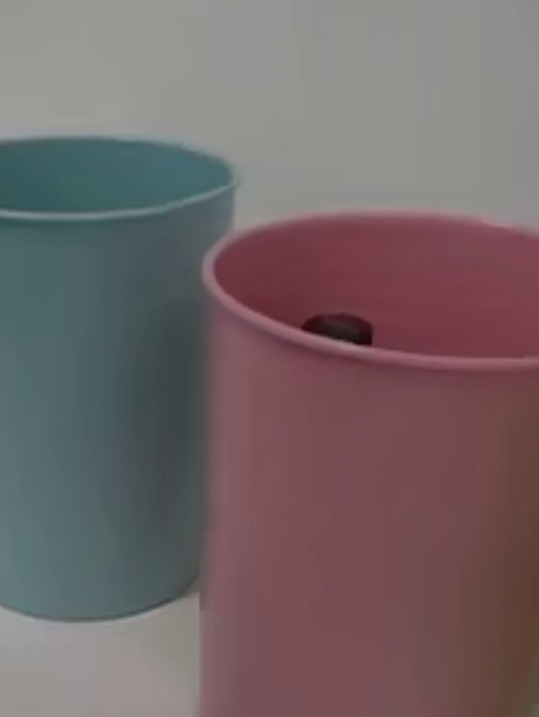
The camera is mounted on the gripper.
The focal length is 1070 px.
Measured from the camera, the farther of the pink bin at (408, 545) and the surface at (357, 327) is the surface at (357, 327).
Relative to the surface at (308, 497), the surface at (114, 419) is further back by 5.6 inches.
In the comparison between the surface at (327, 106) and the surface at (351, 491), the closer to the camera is the surface at (351, 491).
